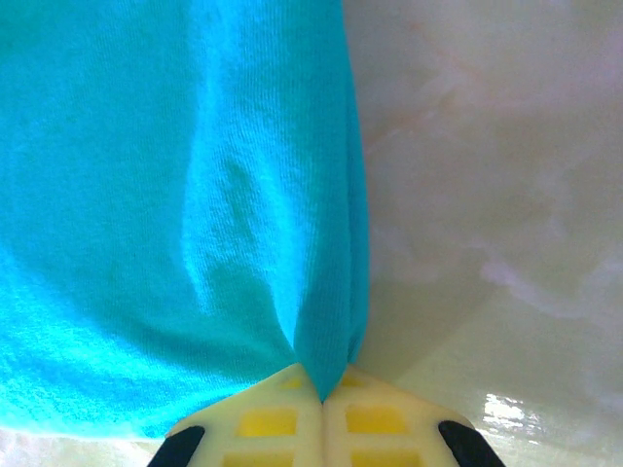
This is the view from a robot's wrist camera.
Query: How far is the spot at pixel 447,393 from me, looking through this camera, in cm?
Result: It's about 9.3 centimetres away.
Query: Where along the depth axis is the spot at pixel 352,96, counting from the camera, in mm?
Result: 85 millimetres, roughly.
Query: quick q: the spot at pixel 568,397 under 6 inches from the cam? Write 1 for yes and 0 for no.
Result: 1
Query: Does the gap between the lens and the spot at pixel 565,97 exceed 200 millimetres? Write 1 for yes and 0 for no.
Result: 0
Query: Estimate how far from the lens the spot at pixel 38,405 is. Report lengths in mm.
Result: The depth is 132 millimetres.
